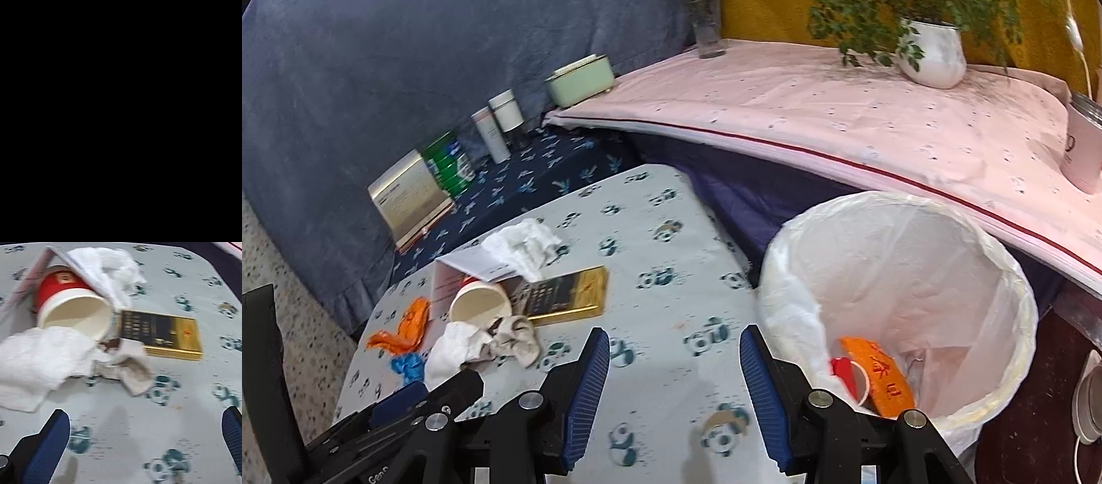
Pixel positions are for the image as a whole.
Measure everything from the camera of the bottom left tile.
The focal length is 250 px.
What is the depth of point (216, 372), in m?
0.260
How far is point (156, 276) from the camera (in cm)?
37.3
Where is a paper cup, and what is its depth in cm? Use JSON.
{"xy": [73, 307], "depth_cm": 21.8}
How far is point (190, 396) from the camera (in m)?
0.234
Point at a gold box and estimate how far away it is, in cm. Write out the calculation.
Pixel: (164, 334)
Opposite edges: (120, 329), (200, 340)
Size in the image = √((200 - 120)² + (340 - 329)²) = 81 px
True size ≈ 9.0 cm
Distance from the camera = focal length · true size / size in the image = 250 · 9.0 / 81 = 27.8 cm
